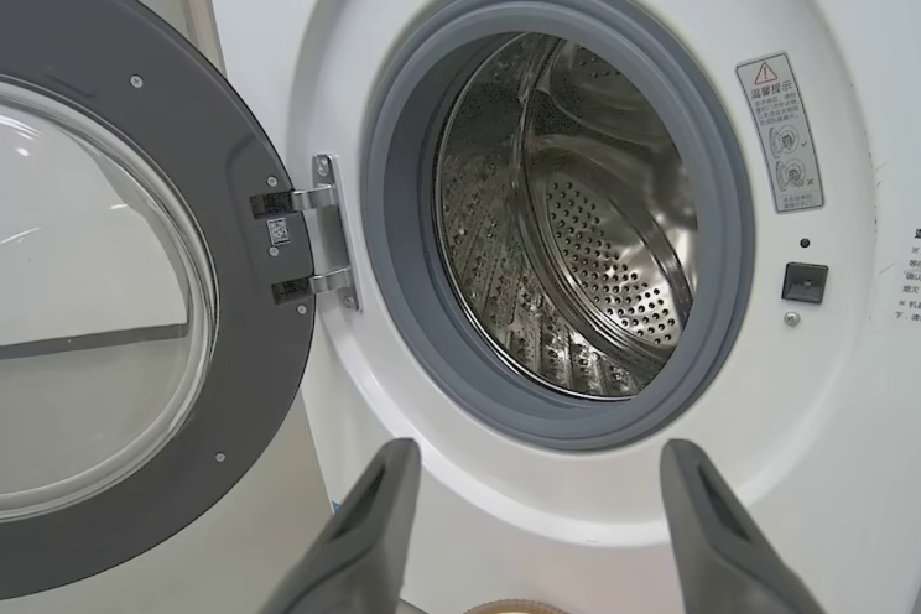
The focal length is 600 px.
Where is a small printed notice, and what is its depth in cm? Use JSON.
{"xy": [766, 78], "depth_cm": 31.2}
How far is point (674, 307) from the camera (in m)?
0.714
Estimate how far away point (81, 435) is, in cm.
46.1
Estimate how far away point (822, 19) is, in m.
0.278
